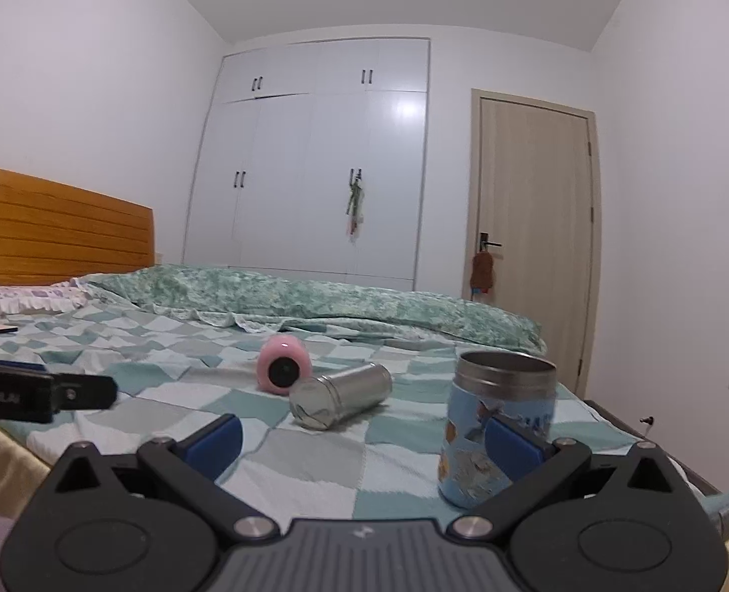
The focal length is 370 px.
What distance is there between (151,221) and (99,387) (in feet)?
7.857

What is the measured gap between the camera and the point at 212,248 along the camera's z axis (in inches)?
100.53

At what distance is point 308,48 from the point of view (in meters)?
2.455

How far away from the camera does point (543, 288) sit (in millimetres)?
2164

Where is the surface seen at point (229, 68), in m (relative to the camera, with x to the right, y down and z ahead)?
(-1.128, -1.952, 2.581)

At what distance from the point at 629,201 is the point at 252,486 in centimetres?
235.9

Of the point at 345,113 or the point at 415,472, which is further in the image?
the point at 345,113

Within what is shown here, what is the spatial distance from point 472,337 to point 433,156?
1.606m

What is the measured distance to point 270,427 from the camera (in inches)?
14.27

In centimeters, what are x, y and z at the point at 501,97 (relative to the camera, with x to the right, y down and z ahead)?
(94.0, -139.9, 221.0)

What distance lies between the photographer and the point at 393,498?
0.242 metres

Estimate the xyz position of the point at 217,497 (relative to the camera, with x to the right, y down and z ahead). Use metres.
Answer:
(-0.029, 0.039, 0.062)

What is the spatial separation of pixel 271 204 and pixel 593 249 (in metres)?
2.185

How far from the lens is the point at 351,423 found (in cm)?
40.9

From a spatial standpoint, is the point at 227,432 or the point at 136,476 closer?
the point at 136,476

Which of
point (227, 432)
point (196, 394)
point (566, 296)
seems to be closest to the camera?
point (227, 432)

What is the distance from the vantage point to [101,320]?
3.025ft

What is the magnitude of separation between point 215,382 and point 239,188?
7.611 feet

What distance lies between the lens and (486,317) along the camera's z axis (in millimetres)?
1156

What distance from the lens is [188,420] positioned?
1.145 feet

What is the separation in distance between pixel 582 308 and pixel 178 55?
3.333m

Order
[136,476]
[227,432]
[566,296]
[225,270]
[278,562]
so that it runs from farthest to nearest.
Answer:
[566,296] → [225,270] → [227,432] → [136,476] → [278,562]

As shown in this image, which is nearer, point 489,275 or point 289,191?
point 489,275
